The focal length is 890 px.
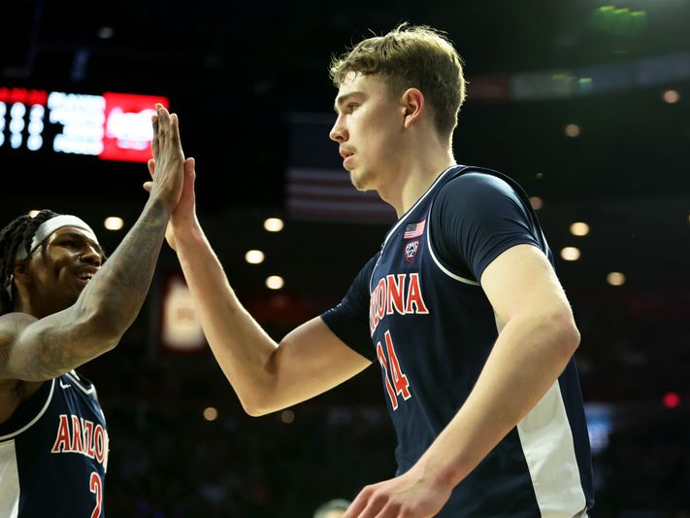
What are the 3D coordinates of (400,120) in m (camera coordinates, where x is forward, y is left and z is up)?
(2.41, -0.15, 0.37)

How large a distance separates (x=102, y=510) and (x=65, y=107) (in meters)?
7.18

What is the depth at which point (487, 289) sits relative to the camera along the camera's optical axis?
1756 mm

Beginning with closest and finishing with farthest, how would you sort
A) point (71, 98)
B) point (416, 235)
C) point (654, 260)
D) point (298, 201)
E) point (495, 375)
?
point (495, 375) < point (416, 235) < point (71, 98) < point (298, 201) < point (654, 260)

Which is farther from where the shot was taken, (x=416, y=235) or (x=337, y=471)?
(x=337, y=471)

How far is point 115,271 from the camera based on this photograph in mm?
2417

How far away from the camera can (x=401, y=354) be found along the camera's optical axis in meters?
2.11

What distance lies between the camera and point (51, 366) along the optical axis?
2.42 m

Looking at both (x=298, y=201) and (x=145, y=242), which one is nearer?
(x=145, y=242)

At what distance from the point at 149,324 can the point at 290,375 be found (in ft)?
36.5

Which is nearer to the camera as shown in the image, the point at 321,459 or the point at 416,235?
the point at 416,235

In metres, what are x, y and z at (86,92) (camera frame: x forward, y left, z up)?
(9.29, 2.68, 1.72)

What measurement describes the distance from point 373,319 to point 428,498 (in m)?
0.87

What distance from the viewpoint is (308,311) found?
13.8 m

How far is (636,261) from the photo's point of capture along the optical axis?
12.9 meters

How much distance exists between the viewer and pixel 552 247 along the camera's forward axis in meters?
12.4

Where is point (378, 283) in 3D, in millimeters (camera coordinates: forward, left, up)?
(2271, -86, -62)

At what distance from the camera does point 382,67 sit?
2441mm

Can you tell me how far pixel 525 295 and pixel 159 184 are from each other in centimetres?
136

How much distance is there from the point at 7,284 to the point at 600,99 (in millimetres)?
9594

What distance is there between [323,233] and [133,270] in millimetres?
9733

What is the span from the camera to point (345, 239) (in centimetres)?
1237

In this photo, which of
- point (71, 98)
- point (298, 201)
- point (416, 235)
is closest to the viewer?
point (416, 235)
